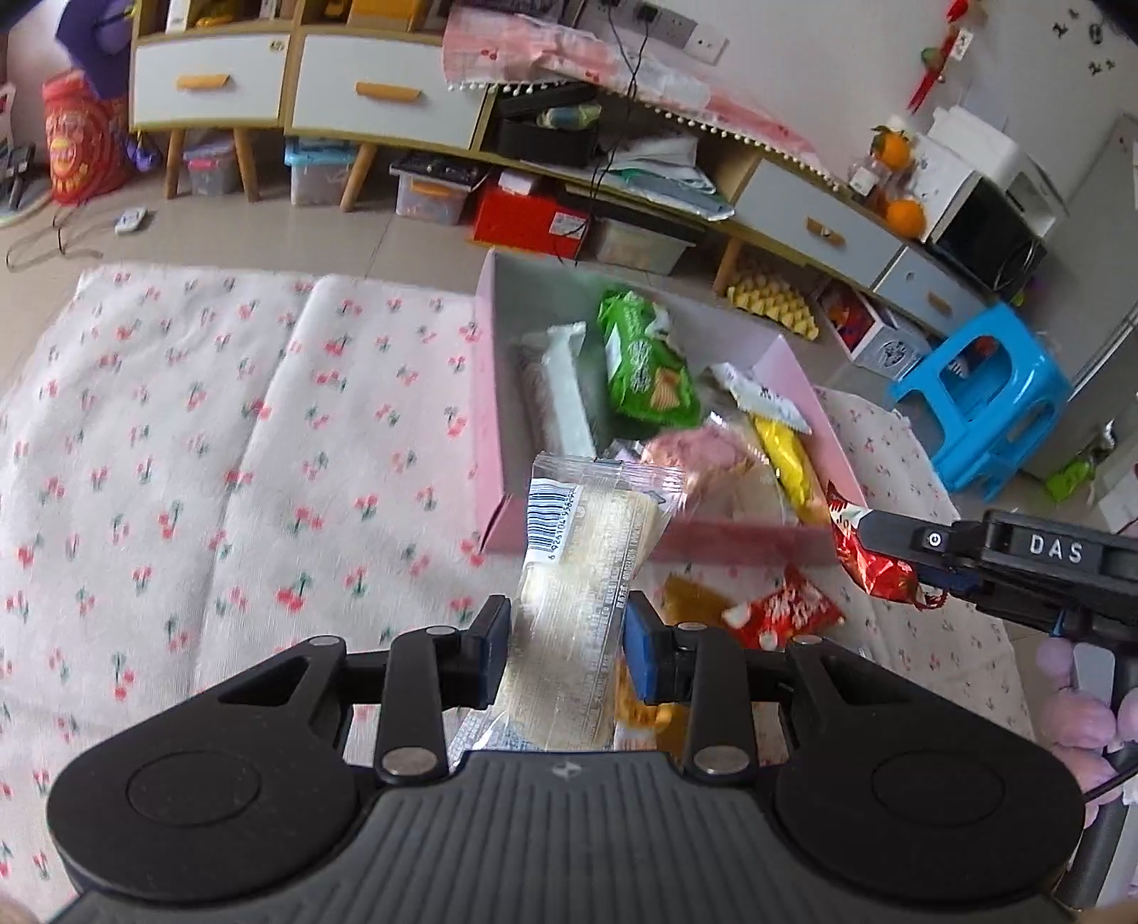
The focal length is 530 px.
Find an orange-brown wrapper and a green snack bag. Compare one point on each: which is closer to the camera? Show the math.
Orange-brown wrapper: pixel (687, 598), depth ≈ 26.8 cm
Green snack bag: pixel (644, 360), depth ≈ 30.3 cm
Compare the depths: 26.8 < 30.3
Closer to the camera: orange-brown wrapper
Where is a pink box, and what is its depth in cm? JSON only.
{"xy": [489, 399], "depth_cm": 25.3}
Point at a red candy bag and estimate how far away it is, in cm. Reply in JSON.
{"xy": [872, 562], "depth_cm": 18.5}
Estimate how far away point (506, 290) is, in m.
0.338
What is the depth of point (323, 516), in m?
0.228
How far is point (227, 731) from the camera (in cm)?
5.6
